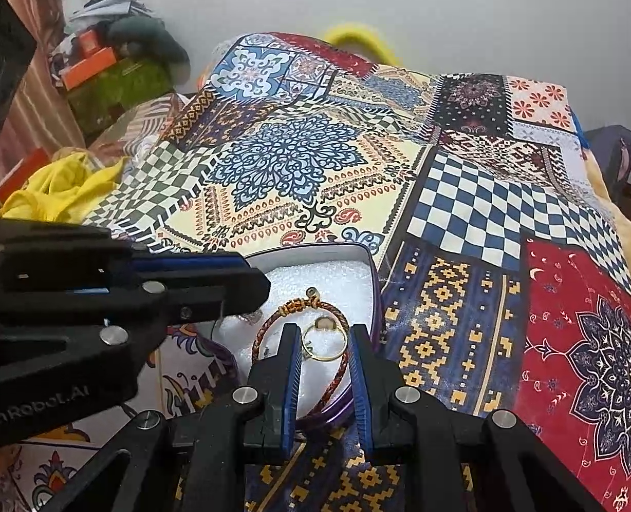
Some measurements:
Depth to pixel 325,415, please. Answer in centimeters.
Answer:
12.0 centimeters
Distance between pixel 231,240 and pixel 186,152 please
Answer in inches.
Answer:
11.1 inches
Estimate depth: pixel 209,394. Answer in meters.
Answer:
0.156 meters
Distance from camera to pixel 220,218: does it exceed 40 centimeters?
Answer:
No
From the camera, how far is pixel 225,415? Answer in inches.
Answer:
2.7 inches
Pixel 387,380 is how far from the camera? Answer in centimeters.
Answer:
8.6 centimeters
